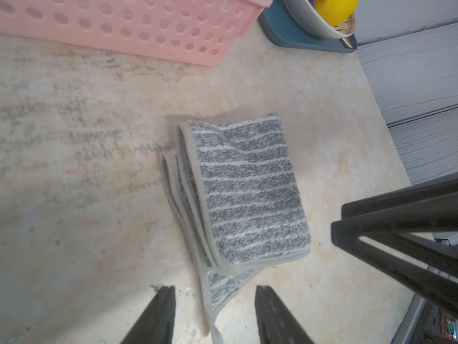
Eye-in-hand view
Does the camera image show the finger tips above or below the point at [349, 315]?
Above.
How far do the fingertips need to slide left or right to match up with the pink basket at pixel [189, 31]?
Left: 1.6 centimetres.
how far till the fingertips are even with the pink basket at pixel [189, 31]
Approximately 14.6 centimetres.
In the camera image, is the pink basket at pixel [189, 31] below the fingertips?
No.
